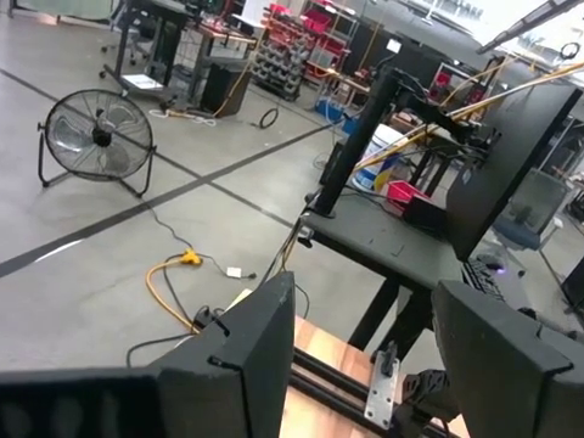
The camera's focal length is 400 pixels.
Relative to the camera, the point at (16, 290) sits at a depth of 1.78 m.
The distance from the camera to the point at (490, 56) is 4.65 m.
The point at (410, 49) and the point at (16, 290) sit about 4.72 m from each other.
Looking through the camera, the point at (252, 281) is about 2.35 m away.
The point at (285, 159) has a depth from the camera of 4.26 m.
The distance between the lens and the point at (325, 302) is 2.44 m.
The distance from the camera to the point at (82, 314) is 1.77 m.
The point at (325, 302) lies at a distance from the point at (252, 281) of about 0.47 m.
